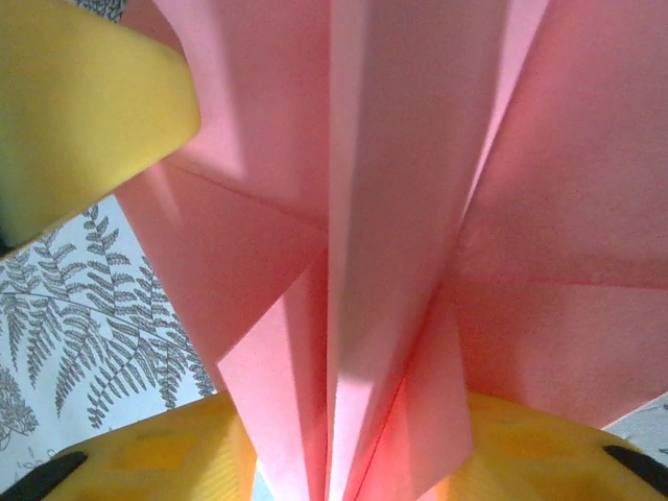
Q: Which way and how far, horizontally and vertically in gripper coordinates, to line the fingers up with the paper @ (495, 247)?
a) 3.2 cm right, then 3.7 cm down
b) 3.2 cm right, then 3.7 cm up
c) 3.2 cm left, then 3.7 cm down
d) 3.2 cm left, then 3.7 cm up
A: b
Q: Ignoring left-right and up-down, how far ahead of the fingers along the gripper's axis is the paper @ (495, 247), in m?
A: 0.007 m.
